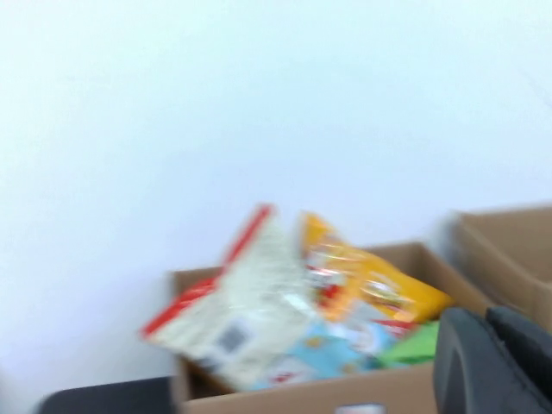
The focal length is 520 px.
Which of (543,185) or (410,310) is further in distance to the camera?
(543,185)

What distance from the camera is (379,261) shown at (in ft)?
1.981

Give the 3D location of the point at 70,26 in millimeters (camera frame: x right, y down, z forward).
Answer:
(-203, -189, 528)

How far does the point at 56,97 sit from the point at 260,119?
0.215 metres

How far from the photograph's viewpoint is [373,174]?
24.64 inches

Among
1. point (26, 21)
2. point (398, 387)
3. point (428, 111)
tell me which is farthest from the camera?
point (428, 111)

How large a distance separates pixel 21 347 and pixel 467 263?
1.825 feet

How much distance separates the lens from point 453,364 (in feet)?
0.331

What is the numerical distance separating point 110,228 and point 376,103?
338mm

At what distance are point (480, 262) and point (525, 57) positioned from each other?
0.241 metres

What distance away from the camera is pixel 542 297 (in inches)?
19.86

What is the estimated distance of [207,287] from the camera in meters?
0.464

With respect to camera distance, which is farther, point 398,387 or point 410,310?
point 410,310

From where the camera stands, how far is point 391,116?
0.603 meters

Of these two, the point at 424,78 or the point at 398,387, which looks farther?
the point at 424,78

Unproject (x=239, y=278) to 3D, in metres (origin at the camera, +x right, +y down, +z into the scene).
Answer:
(-0.029, 0.056, 0.453)

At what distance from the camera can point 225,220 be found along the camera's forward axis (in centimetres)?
62.3

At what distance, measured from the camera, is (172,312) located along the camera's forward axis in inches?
18.16

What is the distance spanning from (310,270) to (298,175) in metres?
0.112

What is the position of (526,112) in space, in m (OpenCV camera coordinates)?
(0.301, -0.121, 0.624)

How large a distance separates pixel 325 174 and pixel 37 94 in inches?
12.79

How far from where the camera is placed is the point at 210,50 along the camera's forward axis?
55.3cm

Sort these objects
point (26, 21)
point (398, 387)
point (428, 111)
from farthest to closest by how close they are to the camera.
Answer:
point (428, 111)
point (26, 21)
point (398, 387)
